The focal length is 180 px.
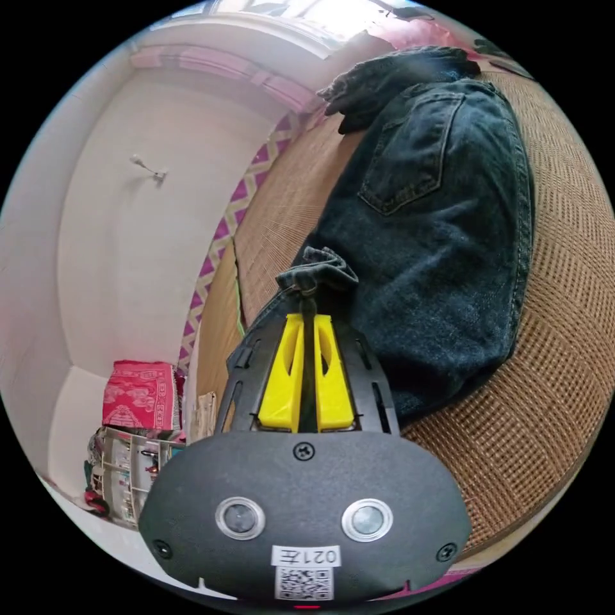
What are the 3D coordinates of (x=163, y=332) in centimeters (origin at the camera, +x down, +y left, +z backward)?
(26.4, 201.2, -199.9)

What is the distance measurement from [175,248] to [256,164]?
1278 mm

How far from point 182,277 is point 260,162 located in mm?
1576

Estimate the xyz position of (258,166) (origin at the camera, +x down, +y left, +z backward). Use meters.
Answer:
(-1.551, 0.538, -1.503)

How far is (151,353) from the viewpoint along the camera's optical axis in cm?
201.7

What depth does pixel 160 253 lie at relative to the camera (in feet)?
5.113

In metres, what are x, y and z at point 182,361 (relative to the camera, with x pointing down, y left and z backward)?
(0.754, 1.968, -2.338)

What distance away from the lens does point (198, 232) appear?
165.4 centimetres

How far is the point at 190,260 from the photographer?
5.798 feet

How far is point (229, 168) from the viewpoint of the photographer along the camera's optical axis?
1.408 m

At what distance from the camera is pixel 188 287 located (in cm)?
191.0

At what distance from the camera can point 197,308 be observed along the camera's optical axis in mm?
2080

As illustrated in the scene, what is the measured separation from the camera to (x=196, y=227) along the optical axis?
1.614m

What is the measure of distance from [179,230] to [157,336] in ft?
4.867

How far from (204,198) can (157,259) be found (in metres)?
0.862

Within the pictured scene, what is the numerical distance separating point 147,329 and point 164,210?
1557 mm

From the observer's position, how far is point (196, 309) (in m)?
2.079

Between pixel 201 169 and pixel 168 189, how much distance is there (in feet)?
1.317
